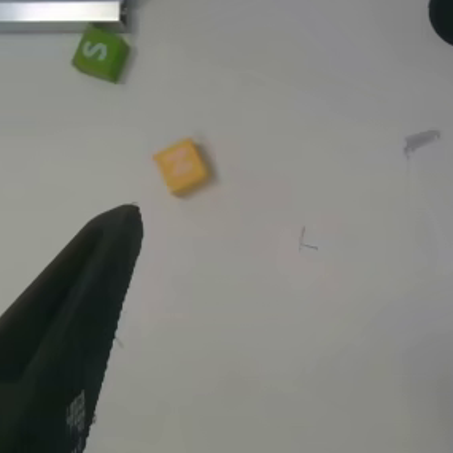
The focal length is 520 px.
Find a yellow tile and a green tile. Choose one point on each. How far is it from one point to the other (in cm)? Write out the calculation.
Yellow tile: at (178, 161), depth ≈ 34.9 cm
Green tile: at (100, 53), depth ≈ 35.9 cm
Offset in the image plane ≈ 9.6 cm
Depth offset = 35.9 - 34.9 = 1.0 cm
Total distance = √(offset in the image plane² + depth offset²) = √(9.6² + 1.0²) = 9.7 cm
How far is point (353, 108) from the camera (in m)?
0.36
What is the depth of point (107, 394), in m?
0.35
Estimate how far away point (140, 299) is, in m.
0.35
